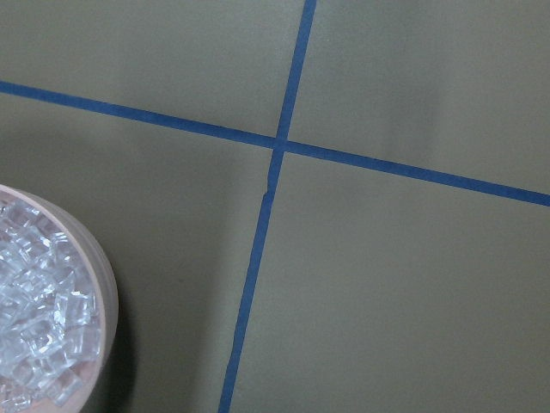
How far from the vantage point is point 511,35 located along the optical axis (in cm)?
34.6

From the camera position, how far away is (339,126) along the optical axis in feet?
1.156

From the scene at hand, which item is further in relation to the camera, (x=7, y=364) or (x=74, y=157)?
(x=74, y=157)

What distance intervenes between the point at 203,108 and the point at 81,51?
0.120 meters

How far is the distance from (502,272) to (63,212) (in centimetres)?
37.1

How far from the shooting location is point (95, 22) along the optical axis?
0.352 metres

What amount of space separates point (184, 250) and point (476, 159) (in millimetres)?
273

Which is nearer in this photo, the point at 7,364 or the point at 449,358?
the point at 7,364

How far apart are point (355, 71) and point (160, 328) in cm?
29.0

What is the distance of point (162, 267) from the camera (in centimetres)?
36.1

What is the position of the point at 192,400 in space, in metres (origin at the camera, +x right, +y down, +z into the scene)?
(-0.077, 0.180, 0.367)

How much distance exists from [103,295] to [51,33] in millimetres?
243

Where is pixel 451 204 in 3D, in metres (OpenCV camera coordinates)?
(0.156, -0.001, 0.354)

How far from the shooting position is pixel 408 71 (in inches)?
13.73

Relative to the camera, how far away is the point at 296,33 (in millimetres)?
349

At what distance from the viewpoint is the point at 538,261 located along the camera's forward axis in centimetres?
35.6

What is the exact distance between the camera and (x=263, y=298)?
0.362 m

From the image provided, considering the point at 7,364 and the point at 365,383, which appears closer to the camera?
the point at 7,364

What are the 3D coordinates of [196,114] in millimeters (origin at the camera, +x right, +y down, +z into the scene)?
(-71, -81, 354)

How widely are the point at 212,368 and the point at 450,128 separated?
11.99 inches

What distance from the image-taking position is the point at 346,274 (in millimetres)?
359
